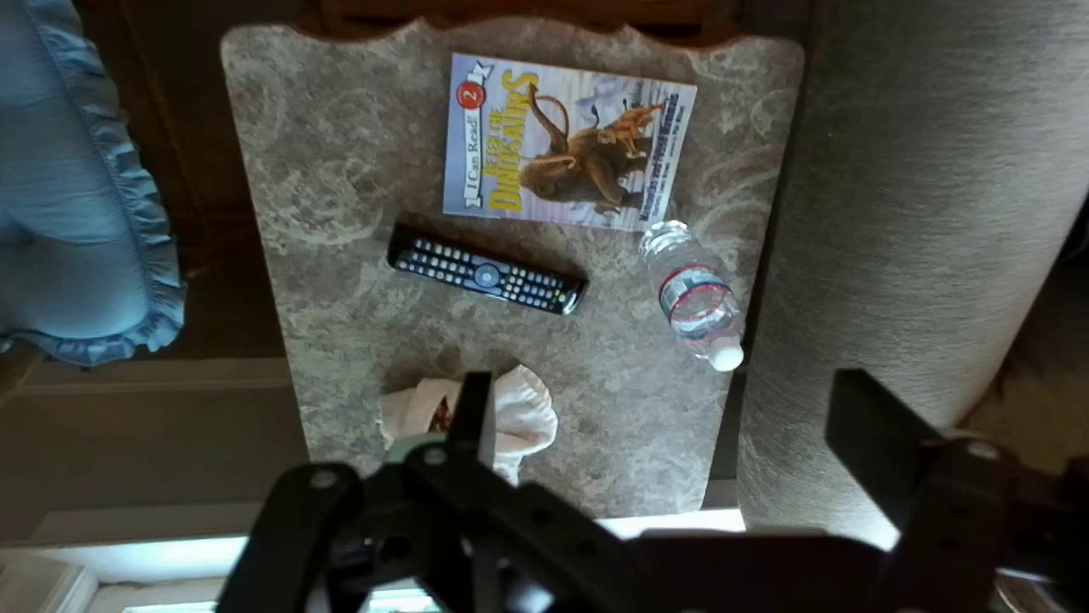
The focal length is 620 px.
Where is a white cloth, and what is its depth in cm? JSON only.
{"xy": [520, 392], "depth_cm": 73.5}
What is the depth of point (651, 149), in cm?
61.3
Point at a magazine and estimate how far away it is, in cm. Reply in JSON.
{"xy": [565, 137], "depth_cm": 60.1}
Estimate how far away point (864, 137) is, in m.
0.531
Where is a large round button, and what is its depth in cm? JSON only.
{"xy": [486, 275], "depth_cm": 64.1}
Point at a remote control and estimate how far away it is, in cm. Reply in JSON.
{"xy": [425, 254], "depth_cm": 62.9}
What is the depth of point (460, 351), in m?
0.727
